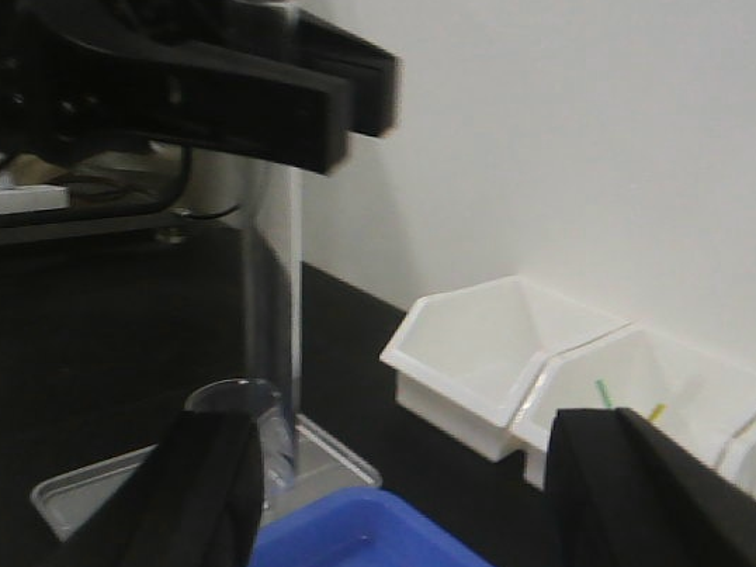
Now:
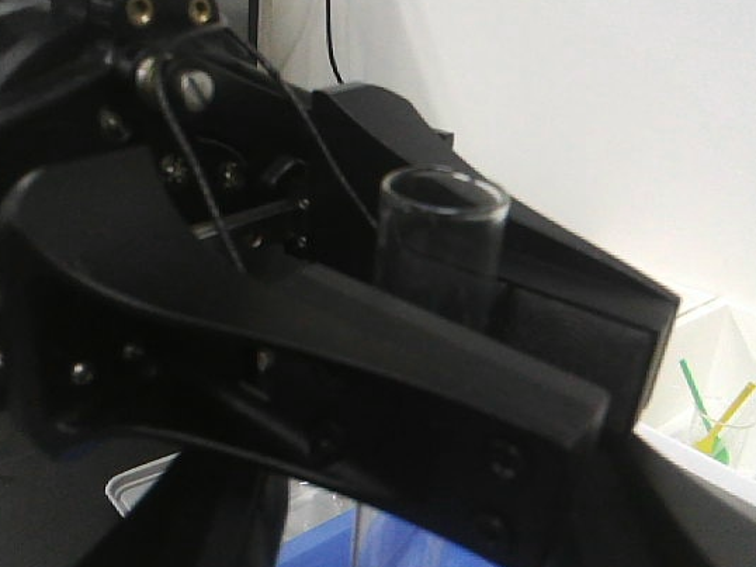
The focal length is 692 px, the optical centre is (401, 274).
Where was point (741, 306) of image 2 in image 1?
[655, 330]
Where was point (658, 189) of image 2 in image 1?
[583, 217]
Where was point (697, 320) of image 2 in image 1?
[615, 342]
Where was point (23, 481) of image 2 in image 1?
out of view
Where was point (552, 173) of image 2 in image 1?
[486, 197]
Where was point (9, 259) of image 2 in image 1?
on the gripper
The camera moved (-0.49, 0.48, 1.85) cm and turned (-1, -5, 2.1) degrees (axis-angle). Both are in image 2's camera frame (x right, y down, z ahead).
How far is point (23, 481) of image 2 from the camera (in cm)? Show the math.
In image 1: out of view, so can't triangulate
Depth by eye ≈ 53.1 cm
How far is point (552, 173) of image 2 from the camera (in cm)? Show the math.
In image 1: (486, 197)
Lens distortion: small
With the camera's turn undone = (486, 197) rotated by (1, 5, -2.1) degrees = (545, 179)
Shift in x = 545 − 552 = -7 px, too small to triangulate
Depth by eye ≈ 84.5 cm
